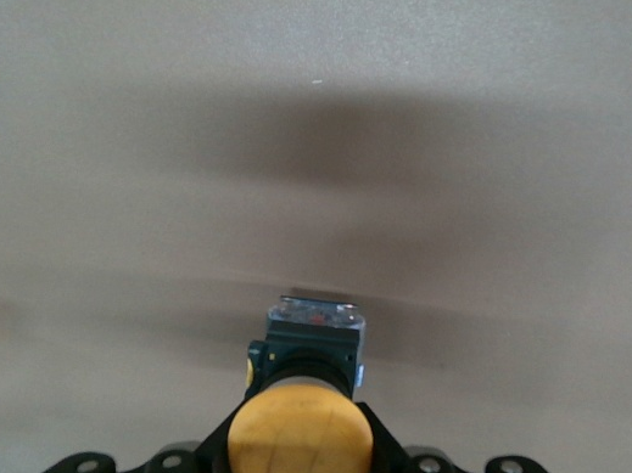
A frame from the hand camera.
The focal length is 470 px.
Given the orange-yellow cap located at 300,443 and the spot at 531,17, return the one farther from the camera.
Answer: I'd go with the spot at 531,17.
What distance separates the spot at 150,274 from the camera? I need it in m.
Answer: Roughly 0.210 metres from the viewpoint.
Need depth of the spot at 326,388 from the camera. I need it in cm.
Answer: 12.6 centimetres from the camera.
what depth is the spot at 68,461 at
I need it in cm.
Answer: I'd estimate 10.5 centimetres.
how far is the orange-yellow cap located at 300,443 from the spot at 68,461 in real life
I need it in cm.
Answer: Straight line: 5.3 centimetres.
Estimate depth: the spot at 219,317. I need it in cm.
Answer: The spot at 219,317 sits about 21.3 centimetres away.
